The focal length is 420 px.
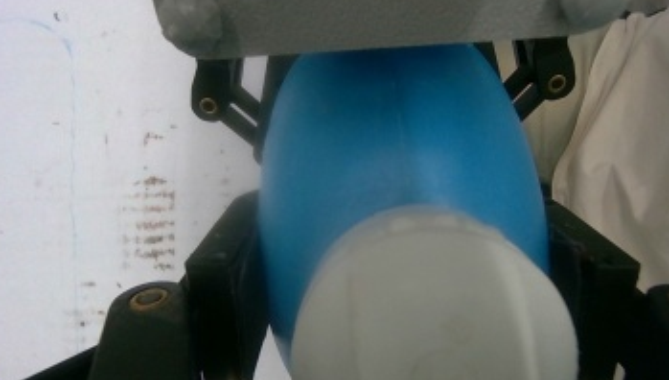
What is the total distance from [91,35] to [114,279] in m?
0.186

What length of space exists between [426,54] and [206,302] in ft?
0.202

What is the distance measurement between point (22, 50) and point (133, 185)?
0.129 meters

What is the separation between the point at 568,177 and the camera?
43.0 centimetres

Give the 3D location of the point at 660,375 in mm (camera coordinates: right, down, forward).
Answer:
(49, 28, 60)

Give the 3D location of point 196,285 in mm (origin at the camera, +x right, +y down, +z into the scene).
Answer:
(-24, 16, 73)

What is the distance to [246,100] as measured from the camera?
0.106 meters

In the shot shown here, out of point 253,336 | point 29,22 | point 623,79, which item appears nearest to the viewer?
point 253,336

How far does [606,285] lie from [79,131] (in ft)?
1.161

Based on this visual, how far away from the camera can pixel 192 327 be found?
68mm

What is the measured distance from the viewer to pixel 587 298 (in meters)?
0.072

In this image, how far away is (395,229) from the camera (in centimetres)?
6.1

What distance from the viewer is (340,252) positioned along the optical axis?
0.061 m

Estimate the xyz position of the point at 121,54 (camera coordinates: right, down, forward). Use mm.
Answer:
(-160, -102, 319)

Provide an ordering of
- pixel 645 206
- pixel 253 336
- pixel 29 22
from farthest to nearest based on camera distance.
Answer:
pixel 645 206
pixel 29 22
pixel 253 336

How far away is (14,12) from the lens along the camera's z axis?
31.8 centimetres

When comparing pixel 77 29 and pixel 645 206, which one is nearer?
pixel 77 29

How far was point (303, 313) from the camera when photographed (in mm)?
59

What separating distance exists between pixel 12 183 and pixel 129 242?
0.323 feet

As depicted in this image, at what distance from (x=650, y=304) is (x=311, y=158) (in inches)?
2.45

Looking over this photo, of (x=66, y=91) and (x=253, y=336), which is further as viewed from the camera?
(x=66, y=91)

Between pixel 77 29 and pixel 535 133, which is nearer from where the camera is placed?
pixel 77 29

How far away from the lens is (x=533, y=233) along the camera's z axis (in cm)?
7.8
